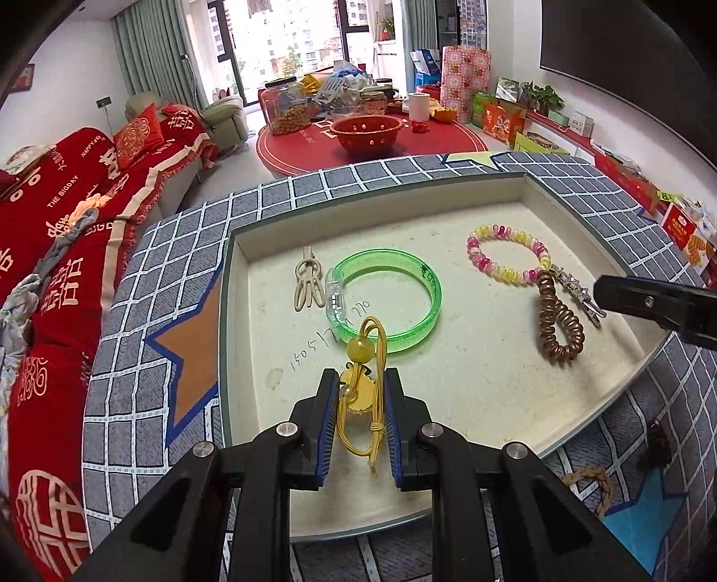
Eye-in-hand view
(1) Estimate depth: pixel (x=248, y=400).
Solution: 14.0 cm
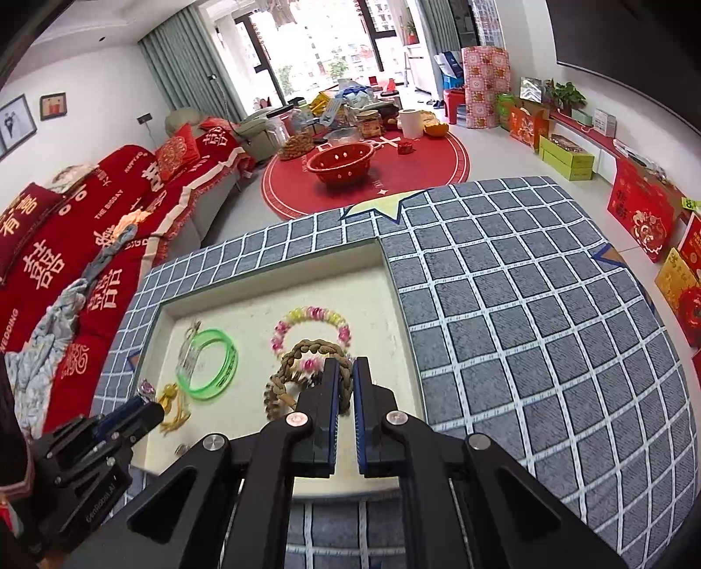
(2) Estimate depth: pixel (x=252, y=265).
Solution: 33.5 cm
